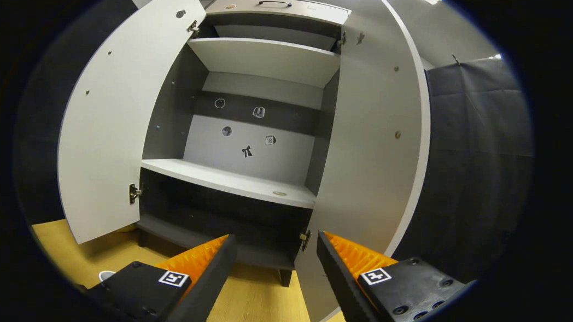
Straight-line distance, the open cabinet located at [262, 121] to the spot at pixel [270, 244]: 48.8 cm.
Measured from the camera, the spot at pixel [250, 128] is 60.9 cm away.
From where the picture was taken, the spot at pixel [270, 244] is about 51.4 cm away.
